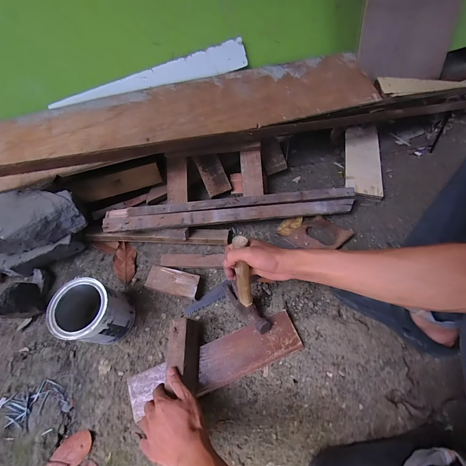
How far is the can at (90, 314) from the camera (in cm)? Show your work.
Edges: (45, 312), (135, 311)
Real size ~ 18.2 cm
Size in pixels = sqrt((135 - 45)**2 + (312 - 311)**2) = 90 px
Focal length ~ 260 px
Depth = focal length * real size / size in pixels = 260 * 18.2 / 90 = 52.6 cm
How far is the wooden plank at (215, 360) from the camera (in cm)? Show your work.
Edges: (127, 384), (288, 315)
Real size ~ 35.8 cm
Size in pixels = sqrt((288 - 127)**2 + (384 - 315)**2) = 175 px
Depth = focal length * real size / size in pixels = 260 * 35.8 / 175 = 53.2 cm
